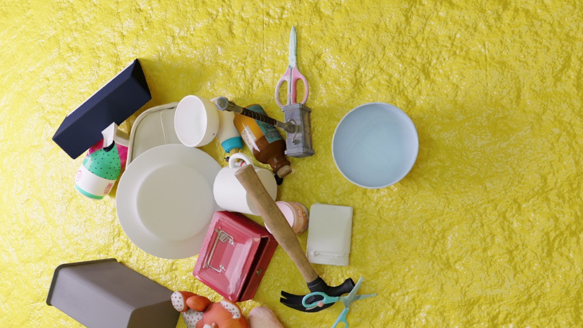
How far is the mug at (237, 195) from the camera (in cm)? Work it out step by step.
Edges: (225, 166), (274, 198)
Real span across the view ≈ 11.4 cm
Apparent span = √((274 - 225)² + (198 - 166)²) = 59 px
Focal length ≈ 510 px
Depth = focal length × real span / apparent span = 510 × 11.4 / 59 = 98.5 cm
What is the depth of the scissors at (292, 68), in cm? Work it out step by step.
Edges: (295, 28), (275, 102)
Real span across the view ≈ 15.4 cm
Apparent span = √((295 - 275)² + (102 - 28)²) = 77 px
Depth = focal length × real span / apparent span = 510 × 15.4 / 77 = 102.0 cm
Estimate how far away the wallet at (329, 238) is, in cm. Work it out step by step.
Edges: (329, 204), (329, 265)
Real span across the view ≈ 11.5 cm
Apparent span = 265 - 204 = 61 px
Depth = focal length × real span / apparent span = 510 × 11.5 / 61 = 96.1 cm
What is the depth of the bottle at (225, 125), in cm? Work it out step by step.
Edges: (216, 97), (233, 154)
Real span across the view ≈ 12.5 cm
Apparent span = √((233 - 216)² + (154 - 97)²) = 59 px
Depth = focal length × real span / apparent span = 510 × 12.5 / 59 = 108.1 cm
